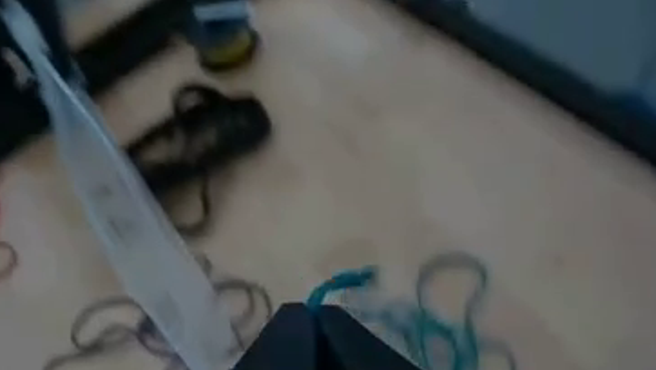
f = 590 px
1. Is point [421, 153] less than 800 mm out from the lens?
Yes.
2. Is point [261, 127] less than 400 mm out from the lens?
No.
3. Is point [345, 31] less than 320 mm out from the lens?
No.
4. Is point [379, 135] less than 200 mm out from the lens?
No.
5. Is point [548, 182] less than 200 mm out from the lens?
No.
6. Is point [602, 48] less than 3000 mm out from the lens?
Yes.
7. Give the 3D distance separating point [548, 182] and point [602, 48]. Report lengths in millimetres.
1195 mm.
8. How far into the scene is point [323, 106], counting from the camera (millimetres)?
523 mm.
